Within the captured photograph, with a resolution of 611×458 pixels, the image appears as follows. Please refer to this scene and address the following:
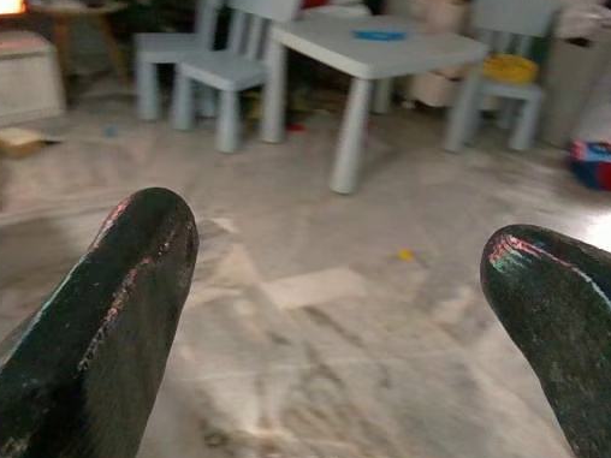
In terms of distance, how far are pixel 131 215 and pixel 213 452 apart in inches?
37.17

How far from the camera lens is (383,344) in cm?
116.7

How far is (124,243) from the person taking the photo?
0.08 metres

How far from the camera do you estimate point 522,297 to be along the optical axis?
0.290ft

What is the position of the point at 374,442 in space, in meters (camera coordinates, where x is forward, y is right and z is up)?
(0.971, 0.135, -0.415)

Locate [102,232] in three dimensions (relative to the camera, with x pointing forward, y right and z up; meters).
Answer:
(0.082, -0.033, -0.001)

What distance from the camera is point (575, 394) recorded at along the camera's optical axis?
0.07 metres

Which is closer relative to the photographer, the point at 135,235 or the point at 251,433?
the point at 135,235

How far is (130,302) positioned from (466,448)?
3.480 ft

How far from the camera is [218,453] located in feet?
3.03

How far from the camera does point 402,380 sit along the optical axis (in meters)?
1.09

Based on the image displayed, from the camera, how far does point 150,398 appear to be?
85 millimetres

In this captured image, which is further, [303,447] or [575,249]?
[303,447]

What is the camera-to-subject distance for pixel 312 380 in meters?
1.07

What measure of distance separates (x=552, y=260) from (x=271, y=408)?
0.99 meters

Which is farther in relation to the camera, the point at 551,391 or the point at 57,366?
the point at 551,391

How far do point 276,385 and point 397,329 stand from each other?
341 millimetres

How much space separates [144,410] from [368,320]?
1175mm

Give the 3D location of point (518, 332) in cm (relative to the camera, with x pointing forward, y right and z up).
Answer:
(9.0, 3.9, -1.9)

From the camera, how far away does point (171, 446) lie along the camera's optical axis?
0.92 m

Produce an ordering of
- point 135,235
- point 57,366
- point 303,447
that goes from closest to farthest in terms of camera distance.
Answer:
point 57,366 → point 135,235 → point 303,447

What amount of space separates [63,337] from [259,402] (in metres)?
1.01

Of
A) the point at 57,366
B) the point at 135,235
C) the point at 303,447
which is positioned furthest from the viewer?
the point at 303,447
